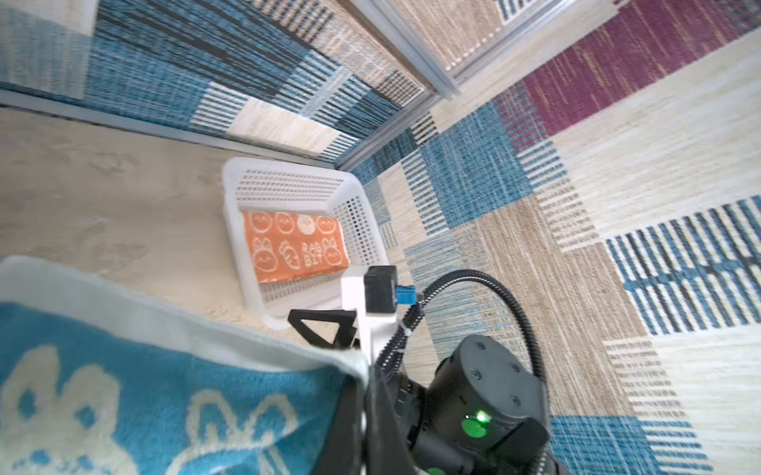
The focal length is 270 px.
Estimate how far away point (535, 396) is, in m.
0.19
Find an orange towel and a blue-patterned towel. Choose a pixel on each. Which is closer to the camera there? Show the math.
Orange towel: pixel (294, 243), depth ≈ 56.2 cm
Blue-patterned towel: pixel (202, 416), depth ≈ 10.4 cm
Compare the depths: 10.4 < 56.2
Closer: blue-patterned towel
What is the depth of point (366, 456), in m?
0.06
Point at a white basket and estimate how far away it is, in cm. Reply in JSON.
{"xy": [265, 185], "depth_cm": 51.2}
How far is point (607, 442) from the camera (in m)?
0.48
